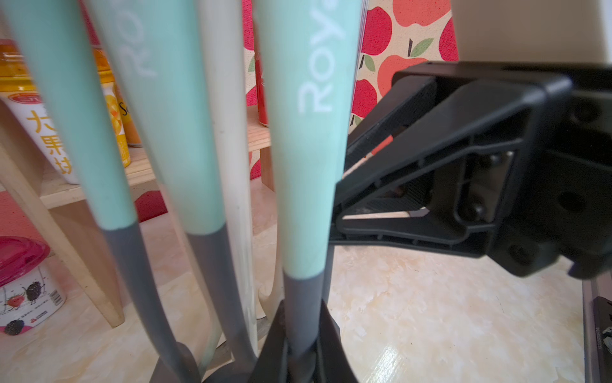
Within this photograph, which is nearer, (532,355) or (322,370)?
(322,370)

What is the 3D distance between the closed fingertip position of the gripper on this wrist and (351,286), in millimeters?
318

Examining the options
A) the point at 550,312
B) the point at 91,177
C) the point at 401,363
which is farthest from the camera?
the point at 550,312

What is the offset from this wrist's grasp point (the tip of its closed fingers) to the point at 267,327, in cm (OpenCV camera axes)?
(-5.0, 14.5, 22.3)

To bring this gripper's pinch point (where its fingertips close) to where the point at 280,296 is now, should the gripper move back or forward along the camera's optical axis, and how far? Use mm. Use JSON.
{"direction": "forward", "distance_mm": 216}

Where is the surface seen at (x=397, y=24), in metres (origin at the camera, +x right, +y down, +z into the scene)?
(0.294, -0.468, 0.657)

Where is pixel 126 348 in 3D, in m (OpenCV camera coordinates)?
(-0.239, 0.206, 0.292)

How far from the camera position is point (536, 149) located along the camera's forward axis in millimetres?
69

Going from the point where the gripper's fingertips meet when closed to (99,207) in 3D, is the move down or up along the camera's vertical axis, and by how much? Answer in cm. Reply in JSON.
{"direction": "up", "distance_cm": 4.5}

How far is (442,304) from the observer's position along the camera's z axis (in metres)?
0.364

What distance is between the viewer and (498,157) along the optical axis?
7.4 cm

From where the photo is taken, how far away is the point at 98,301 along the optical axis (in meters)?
0.277

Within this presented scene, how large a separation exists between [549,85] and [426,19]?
740mm

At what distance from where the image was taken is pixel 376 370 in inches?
11.26

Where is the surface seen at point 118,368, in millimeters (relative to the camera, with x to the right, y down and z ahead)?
(-236, 218, 275)

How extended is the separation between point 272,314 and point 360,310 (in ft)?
0.470

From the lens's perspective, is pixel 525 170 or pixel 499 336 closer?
pixel 525 170

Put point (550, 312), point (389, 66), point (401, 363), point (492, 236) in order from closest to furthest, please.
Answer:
1. point (492, 236)
2. point (401, 363)
3. point (550, 312)
4. point (389, 66)

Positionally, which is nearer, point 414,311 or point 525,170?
point 525,170

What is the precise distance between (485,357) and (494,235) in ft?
1.183

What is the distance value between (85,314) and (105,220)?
1.339ft

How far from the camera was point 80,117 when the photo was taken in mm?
54

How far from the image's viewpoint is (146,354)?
0.288 m

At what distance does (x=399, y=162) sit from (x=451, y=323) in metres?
0.397

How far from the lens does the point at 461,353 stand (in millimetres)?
308

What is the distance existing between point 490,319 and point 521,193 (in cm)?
40.7

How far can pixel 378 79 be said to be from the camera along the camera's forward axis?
74.4 cm
